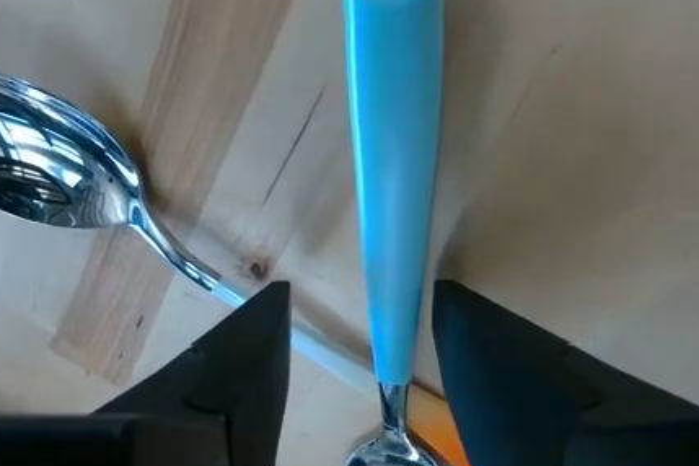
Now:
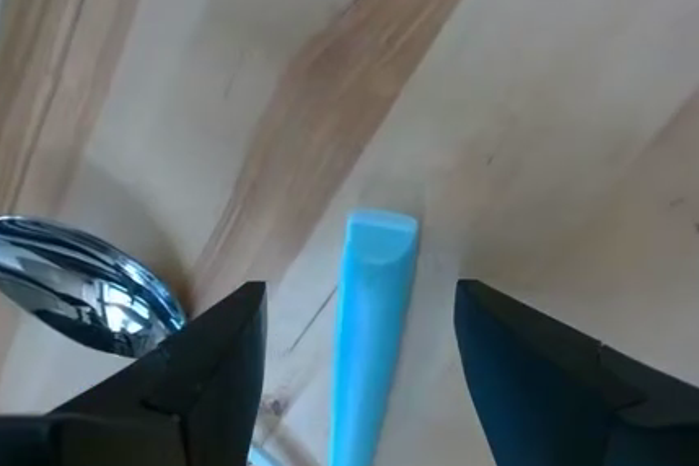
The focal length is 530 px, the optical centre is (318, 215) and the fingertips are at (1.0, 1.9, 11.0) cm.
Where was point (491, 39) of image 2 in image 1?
out of view
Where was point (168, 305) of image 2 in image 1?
[107, 146]
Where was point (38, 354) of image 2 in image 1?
out of view
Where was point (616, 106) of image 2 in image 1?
out of view
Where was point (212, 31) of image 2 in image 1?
out of view
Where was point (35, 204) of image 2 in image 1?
out of view
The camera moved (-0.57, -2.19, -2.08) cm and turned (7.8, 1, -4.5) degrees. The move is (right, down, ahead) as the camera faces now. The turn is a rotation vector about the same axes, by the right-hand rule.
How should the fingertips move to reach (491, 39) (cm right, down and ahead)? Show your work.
Same point in image 1: out of view, so can't triangulate
Depth ≈ 9.4 cm
Right of the camera = (x - centre x) * depth / focal length = (491 - 318) * 9.4 / 530 = 3.1 cm
Down from the camera = (y - centre y) * depth / focal length = (39 - 215) * 9.4 / 530 = -3.1 cm
Offset = (right, down, depth) - fingertips = (3.1, -3.1, 9.4) - (1.0, 1.9, 11.0) = (2.1, -5.0, -1.6) cm
Between the fingers? no
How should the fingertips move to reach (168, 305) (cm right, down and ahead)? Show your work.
Same point in image 1: (107, 146)
Lens distortion: small
Without the rotation = (107, 146) rotated by (-7.8, -1, 4.5) degrees = (102, 202)
Shift in y = 202 - 305 = -103 px
Pixels from centre = 202 - 215 = -13 px
Depth = (focal length * move down - pixels from centre * move ahead) / shift = (530 * (-2.19) - (-13) * (-2.08)) / (-103) = (-1160.7 - 27.04) / (-103) = -1187.74 / (-103) = 11.5 cm
Right of the camera = (x - centre x) * depth / focal length = (168 - 318) * 11.5 / 530 = -3.3 cm
Down from the camera = (y - centre y) * depth / focal length = (305 - 215) * 11.5 / 530 = 2.0 cm
Offset = (right, down, depth) - fingertips = (-3.3, 2.0, 11.5) - (1.0, 1.9, 11.0) = (-4.3, 0.1, 0.5) cm
Between the fingers? maybe
